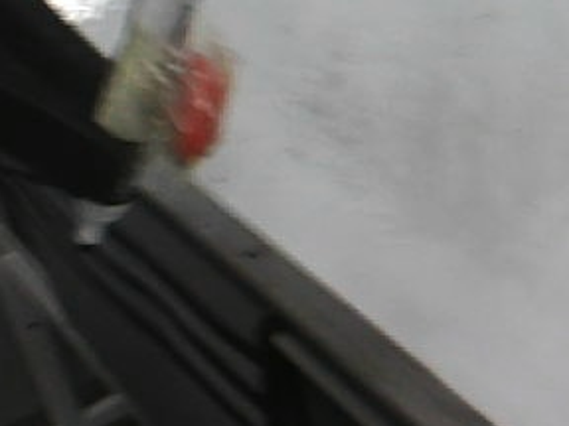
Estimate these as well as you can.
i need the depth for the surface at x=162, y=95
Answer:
~24.9 centimetres.
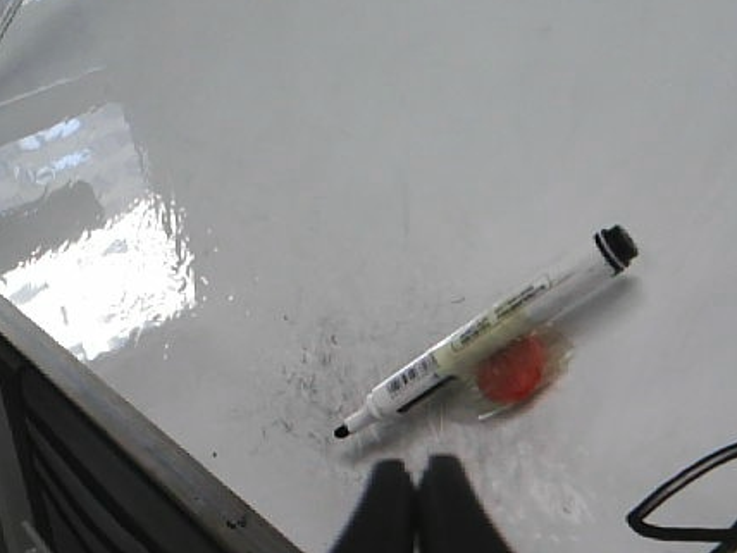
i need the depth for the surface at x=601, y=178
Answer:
~31.4 centimetres.
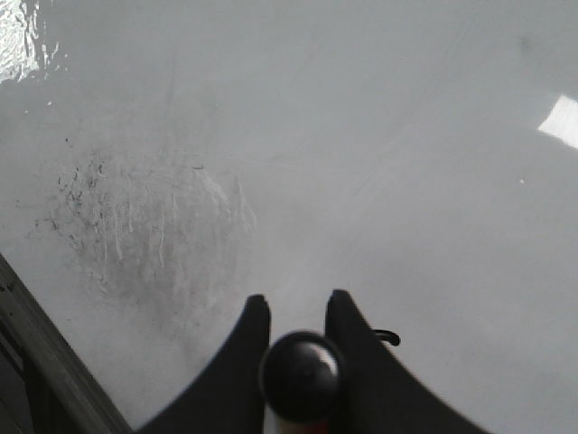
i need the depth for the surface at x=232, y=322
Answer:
~21.8 centimetres.
